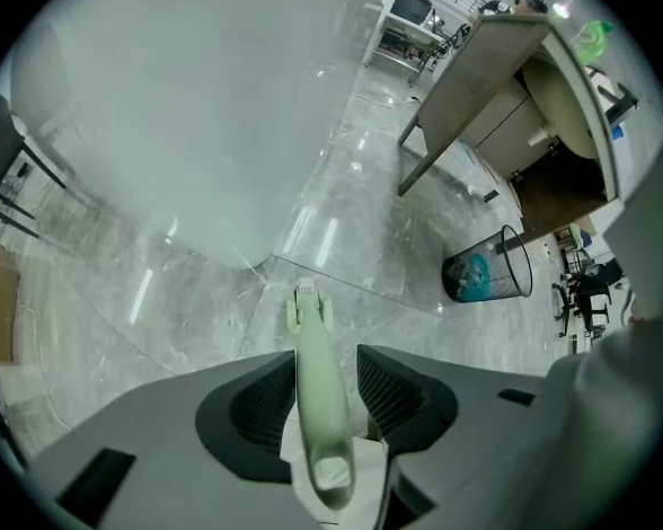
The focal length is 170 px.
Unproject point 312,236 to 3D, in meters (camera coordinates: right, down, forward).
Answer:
(-0.055, -0.085, 0.496)

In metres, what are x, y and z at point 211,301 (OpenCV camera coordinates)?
(-0.307, 0.094, 0.377)

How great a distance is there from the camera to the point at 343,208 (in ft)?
1.813

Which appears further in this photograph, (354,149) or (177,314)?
(354,149)

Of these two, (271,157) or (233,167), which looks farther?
(271,157)

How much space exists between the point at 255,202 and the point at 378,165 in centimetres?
63.7

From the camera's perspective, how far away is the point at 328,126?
0.460 meters

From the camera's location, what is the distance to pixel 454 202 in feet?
2.508

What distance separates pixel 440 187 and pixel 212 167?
98.1cm

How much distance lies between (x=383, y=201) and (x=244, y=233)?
52.0 cm

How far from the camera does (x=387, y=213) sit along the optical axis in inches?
23.55

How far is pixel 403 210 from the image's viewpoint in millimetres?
627

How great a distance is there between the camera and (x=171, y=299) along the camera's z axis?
347mm

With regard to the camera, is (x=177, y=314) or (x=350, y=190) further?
(x=350, y=190)

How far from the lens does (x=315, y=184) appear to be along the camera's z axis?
0.553 metres

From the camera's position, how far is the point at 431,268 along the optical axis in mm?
584

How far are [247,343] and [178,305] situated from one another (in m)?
0.213
